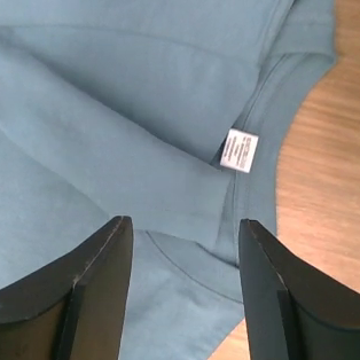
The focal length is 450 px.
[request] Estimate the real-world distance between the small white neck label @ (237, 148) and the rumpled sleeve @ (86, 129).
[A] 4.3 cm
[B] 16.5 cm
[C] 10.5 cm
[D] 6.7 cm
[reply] [C]
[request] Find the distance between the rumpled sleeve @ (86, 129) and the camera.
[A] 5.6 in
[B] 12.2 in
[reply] [B]
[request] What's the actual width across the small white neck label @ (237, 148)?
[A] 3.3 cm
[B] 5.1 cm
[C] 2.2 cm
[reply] [C]
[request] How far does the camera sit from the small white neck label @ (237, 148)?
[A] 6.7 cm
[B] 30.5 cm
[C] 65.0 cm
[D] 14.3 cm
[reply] [B]
